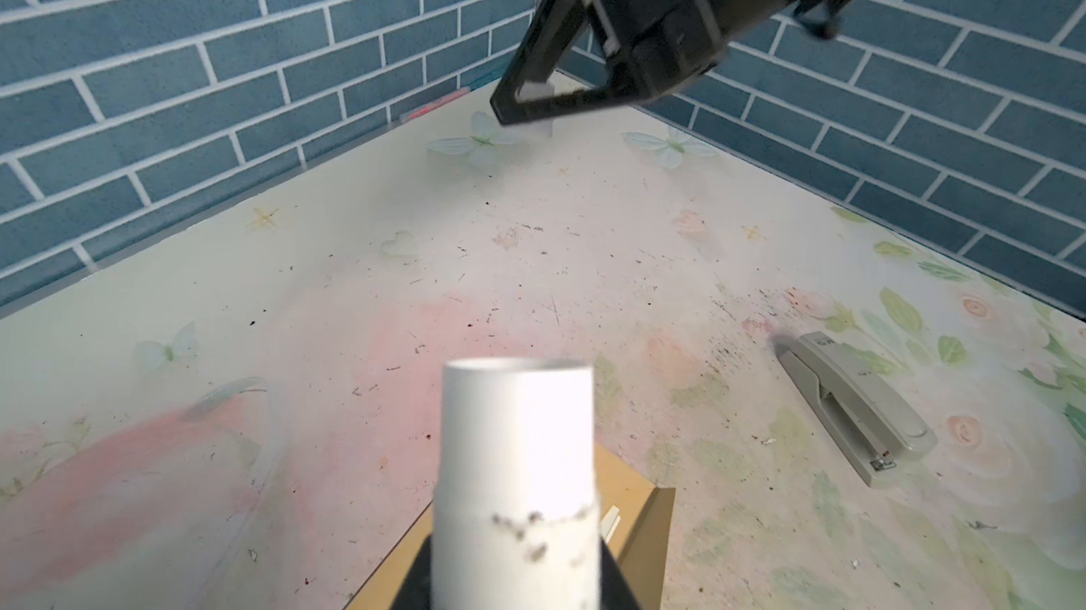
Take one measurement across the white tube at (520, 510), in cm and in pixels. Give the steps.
True size ≈ 2.3 cm
Edge pixels: (434, 509), (599, 511)
Apparent size = √((599 − 434)² + (511 − 509)²) = 165 px
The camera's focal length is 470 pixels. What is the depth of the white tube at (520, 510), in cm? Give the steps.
Distance from the camera = focal length × true size / apparent size = 470 × 2.3 / 165 = 6.6 cm
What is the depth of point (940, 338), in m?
0.424
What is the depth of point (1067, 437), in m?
0.369
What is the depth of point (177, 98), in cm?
42.1
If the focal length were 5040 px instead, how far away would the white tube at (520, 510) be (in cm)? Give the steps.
Distance from the camera = focal length × true size / apparent size = 5040 × 2.3 / 165 = 70.3 cm
